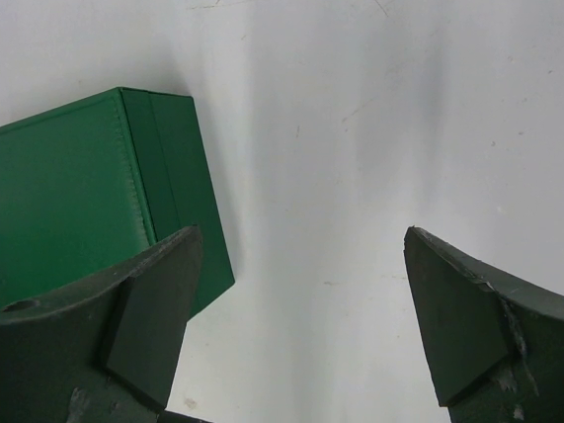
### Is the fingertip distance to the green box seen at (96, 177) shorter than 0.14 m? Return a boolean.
False

